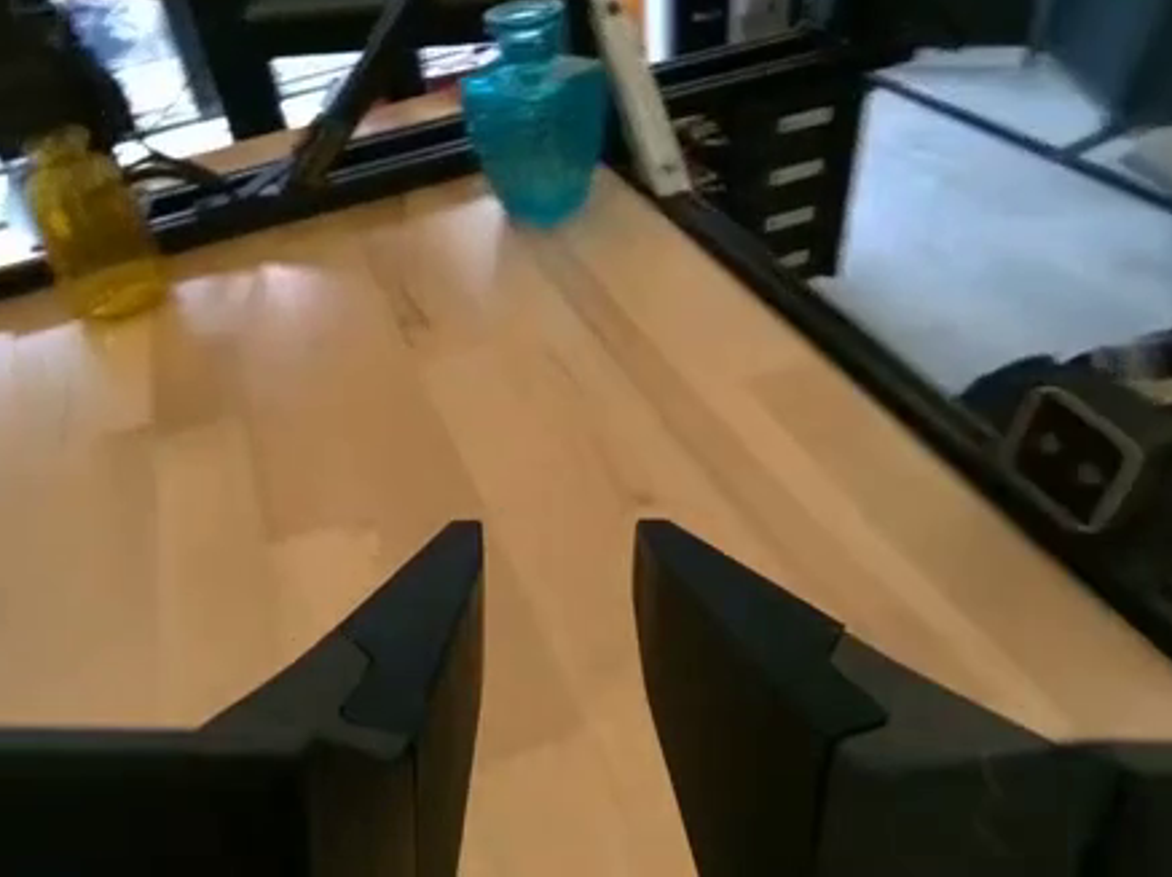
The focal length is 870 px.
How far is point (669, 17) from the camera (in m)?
1.587
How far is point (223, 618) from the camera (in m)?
0.347
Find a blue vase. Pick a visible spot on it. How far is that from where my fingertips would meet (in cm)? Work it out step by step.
Where the fingertips would meet: pixel (554, 555), depth ≈ 11.0 cm
Blue vase: pixel (535, 95), depth ≈ 50.7 cm
Ahead = object depth - fingertip depth = 50.7 - 11.0 = 39.7 cm
Right of the fingertips ≈ 2.5 cm
Down from the fingertips ≈ -19.9 cm
Distance = √(ahead² + right² + down²) = √(39.7² + 2.5² + (-19.9)²) = 44.5 cm
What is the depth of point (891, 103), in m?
2.488
